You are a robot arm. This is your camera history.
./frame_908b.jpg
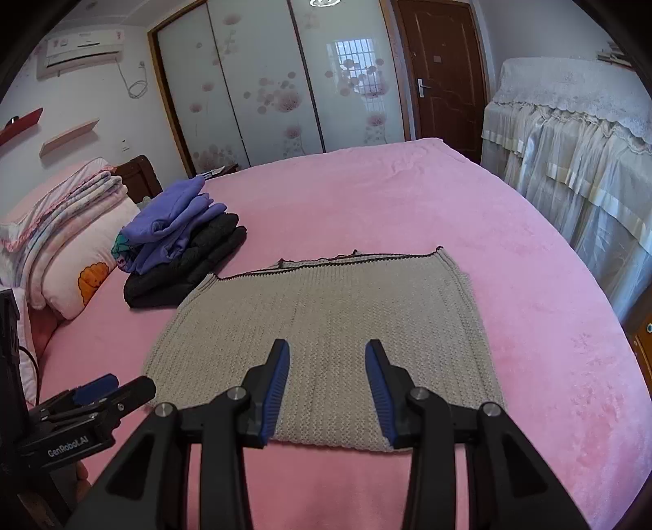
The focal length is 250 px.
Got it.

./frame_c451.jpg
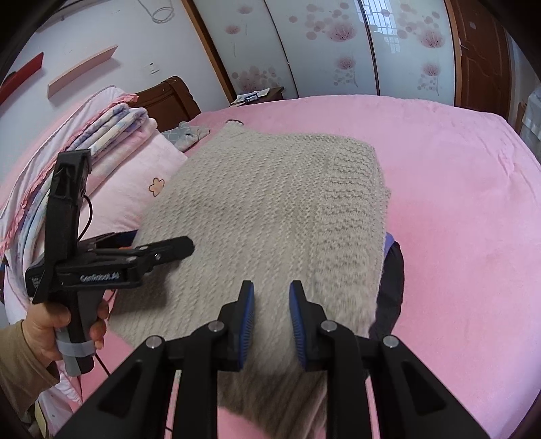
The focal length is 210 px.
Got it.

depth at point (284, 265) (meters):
0.13
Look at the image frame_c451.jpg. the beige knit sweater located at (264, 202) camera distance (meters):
0.16
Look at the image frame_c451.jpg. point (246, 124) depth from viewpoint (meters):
0.90
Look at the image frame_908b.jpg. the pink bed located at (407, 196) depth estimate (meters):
0.64
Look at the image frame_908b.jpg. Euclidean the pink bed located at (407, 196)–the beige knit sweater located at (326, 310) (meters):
0.45
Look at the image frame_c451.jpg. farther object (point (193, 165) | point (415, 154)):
point (415, 154)
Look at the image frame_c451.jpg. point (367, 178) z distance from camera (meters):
0.15
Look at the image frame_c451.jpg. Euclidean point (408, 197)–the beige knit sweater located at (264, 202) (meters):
0.37
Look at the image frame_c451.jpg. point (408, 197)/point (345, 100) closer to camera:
point (408, 197)
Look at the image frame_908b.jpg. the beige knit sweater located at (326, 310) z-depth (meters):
0.38
